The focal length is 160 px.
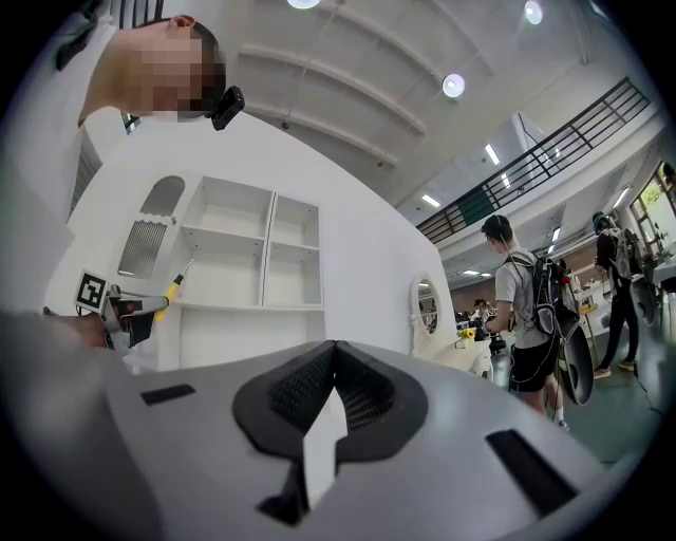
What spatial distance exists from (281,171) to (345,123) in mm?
4134

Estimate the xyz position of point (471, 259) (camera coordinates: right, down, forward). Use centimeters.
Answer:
(403.3, -16.3, 403.1)

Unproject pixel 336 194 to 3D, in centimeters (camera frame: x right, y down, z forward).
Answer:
(-2.0, -64.8, 141.2)

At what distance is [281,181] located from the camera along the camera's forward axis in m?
1.151

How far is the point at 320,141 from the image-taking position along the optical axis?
3.925 m

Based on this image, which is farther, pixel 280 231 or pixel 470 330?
pixel 470 330

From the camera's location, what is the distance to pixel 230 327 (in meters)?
0.712

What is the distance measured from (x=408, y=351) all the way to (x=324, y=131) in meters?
5.139

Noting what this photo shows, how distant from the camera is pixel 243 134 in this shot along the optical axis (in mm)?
1121

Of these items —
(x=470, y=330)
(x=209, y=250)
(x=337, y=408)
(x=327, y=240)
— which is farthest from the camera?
(x=470, y=330)

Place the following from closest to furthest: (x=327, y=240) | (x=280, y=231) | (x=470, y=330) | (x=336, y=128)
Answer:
(x=280, y=231) < (x=327, y=240) < (x=470, y=330) < (x=336, y=128)

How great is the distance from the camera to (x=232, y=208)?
893 mm

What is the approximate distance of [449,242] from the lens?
3370 millimetres

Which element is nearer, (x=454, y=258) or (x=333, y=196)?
(x=333, y=196)

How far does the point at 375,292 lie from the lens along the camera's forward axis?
123.2cm

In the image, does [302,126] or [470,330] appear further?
[302,126]

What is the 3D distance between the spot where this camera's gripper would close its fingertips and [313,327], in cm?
79.6

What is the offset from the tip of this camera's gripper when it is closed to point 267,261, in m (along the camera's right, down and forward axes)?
(-0.312, -0.068, 0.580)

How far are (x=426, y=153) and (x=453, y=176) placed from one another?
1083mm

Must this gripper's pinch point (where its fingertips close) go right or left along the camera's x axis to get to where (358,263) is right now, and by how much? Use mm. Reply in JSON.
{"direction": "right", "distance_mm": 164}

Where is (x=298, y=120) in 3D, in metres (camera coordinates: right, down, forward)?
(-1.046, -3.748, 3.266)

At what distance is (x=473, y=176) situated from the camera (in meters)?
3.655

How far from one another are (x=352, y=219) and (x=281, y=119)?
408.8 centimetres

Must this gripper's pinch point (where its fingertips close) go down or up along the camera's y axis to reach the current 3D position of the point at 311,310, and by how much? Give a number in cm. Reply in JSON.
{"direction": "down", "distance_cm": 15.8}

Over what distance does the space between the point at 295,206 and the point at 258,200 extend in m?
0.229

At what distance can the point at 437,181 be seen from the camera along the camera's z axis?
13.490 ft

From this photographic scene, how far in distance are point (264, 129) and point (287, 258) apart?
1.517 metres
